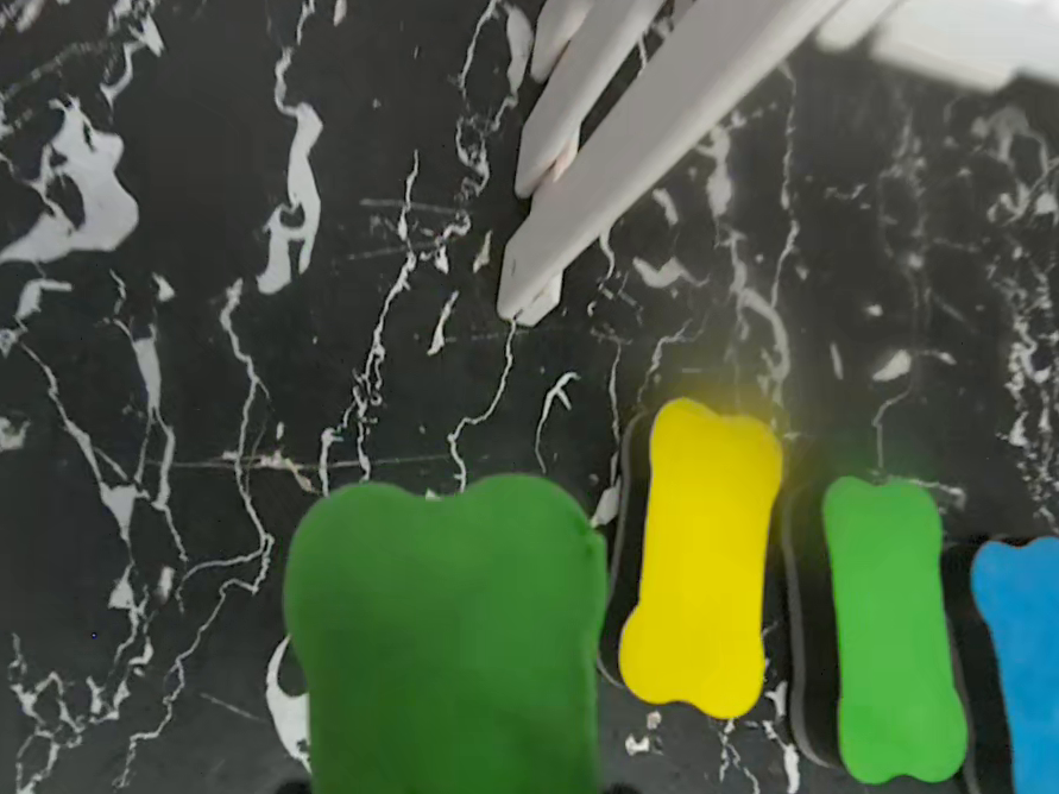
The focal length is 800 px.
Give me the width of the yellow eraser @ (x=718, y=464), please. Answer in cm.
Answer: 3.3 centimeters
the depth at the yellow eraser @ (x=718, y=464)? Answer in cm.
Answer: 20.7 centimeters
